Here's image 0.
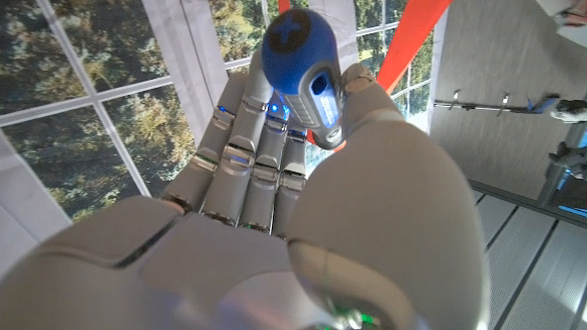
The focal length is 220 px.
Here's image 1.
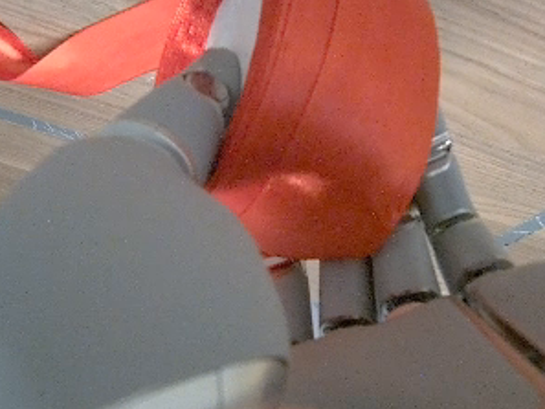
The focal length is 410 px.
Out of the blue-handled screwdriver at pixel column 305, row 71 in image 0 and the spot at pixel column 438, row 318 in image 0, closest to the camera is the spot at pixel column 438, row 318 in image 0.
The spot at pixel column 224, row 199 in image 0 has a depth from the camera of 99mm.
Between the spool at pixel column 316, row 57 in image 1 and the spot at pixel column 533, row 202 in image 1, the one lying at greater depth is the spot at pixel column 533, row 202 in image 1.
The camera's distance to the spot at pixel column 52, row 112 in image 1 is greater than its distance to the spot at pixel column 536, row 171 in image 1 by 65mm.
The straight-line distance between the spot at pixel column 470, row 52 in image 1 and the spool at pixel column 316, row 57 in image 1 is 163mm.
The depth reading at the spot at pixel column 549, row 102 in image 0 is 1401mm.
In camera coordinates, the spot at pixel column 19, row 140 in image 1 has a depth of 397mm.
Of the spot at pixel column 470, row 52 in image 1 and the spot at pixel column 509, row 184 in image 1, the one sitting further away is the spot at pixel column 509, row 184 in image 1.
